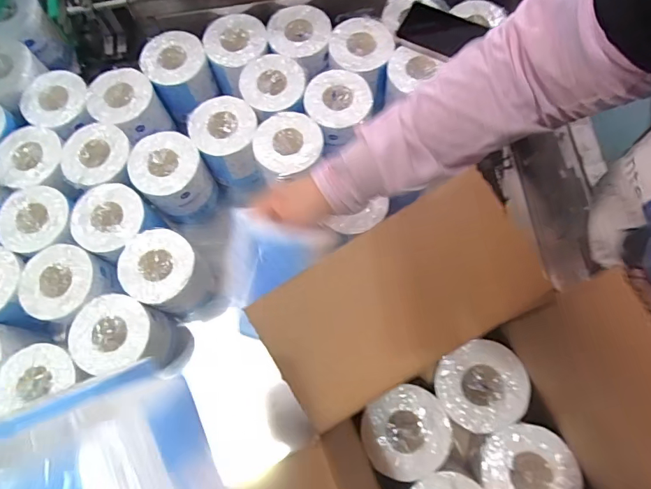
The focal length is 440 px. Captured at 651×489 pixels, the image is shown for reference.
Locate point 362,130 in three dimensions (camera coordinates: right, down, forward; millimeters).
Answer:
(35, -109, 420)

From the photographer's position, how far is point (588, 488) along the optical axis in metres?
0.444

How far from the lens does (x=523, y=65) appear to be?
0.349 metres

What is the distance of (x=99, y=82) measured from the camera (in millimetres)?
660

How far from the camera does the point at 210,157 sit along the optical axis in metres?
0.635

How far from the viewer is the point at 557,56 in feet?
1.054

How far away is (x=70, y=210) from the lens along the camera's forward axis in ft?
2.027

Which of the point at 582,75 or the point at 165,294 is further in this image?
the point at 165,294

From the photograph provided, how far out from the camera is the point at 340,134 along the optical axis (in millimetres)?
646

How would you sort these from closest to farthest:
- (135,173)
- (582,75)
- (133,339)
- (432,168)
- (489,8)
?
(582,75) < (432,168) < (133,339) < (135,173) < (489,8)

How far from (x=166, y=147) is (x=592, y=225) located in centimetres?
53.7

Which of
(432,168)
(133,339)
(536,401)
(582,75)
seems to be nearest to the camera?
(582,75)

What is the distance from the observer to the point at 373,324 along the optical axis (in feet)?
0.997

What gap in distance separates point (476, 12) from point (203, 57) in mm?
428

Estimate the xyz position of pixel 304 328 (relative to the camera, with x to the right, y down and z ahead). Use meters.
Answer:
(-0.014, 0.058, 0.304)

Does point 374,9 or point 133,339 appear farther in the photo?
point 374,9

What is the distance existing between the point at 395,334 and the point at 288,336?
7.3 centimetres

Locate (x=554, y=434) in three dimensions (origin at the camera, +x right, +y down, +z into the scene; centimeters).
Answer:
(24.6, 20.3, 47.3)

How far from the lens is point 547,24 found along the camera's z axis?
32.0cm

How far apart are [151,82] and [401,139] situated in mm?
448

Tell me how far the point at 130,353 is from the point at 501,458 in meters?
0.440

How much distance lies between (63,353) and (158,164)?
0.890 feet
